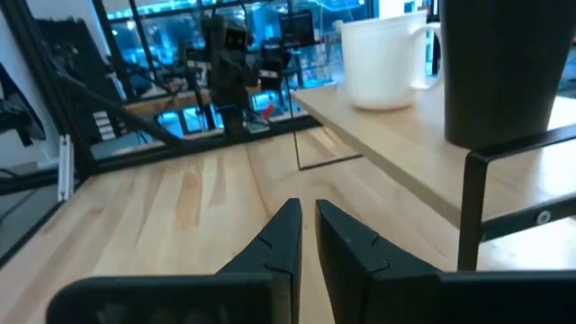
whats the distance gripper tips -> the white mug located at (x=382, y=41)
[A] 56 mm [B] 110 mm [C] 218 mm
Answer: C
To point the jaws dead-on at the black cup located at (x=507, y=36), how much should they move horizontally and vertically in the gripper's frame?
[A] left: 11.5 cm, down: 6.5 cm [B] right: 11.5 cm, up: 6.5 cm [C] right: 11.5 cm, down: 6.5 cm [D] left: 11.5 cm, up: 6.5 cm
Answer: B
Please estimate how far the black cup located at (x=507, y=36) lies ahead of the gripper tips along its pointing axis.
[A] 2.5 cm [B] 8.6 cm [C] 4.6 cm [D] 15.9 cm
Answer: B
